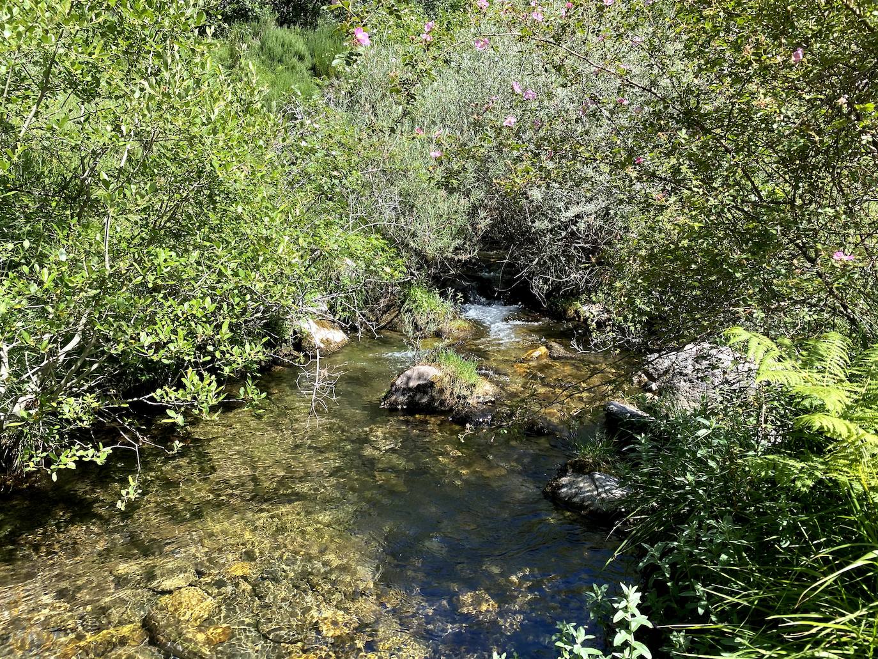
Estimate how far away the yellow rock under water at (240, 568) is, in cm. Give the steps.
Endpoints: (226, 572), (251, 567)
Actual size ~ 20.8 cm
Size in pixels = sqrt((251 - 226)**2 + (572 - 567)**2) = 25 px
Focal length ~ 590 px
Distance = focal length * actual size / size in pixels = 590 * 20.8 / 25 = 490.9 cm
